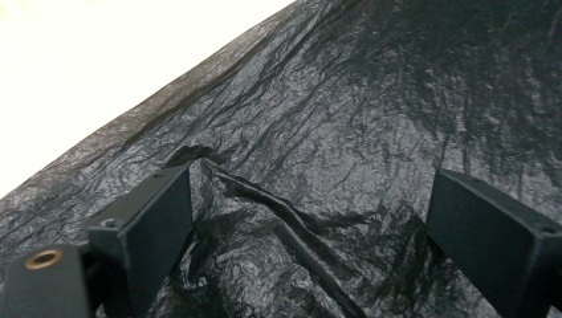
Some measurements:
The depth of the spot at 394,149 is 14 centimeters.
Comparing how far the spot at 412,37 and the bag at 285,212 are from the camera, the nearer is the bag at 285,212.
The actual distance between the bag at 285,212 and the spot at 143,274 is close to 6 centimeters.
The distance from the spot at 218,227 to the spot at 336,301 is 5 centimeters.
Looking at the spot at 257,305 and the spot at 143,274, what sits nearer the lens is the spot at 143,274.
